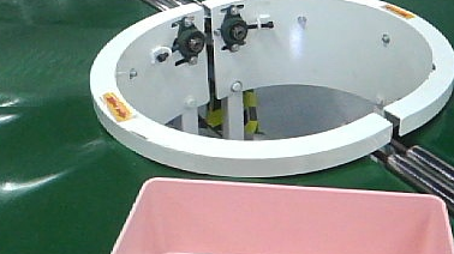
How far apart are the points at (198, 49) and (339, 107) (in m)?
1.27
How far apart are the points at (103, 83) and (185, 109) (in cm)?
34.4
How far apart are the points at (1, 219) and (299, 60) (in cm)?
76.3
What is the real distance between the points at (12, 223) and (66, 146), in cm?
16.1
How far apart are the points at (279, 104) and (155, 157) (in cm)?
156.6
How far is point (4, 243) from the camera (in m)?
0.71
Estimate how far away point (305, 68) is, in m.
1.38
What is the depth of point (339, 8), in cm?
128.8
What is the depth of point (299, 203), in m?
0.64
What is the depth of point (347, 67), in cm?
133.2
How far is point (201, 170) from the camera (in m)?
0.80
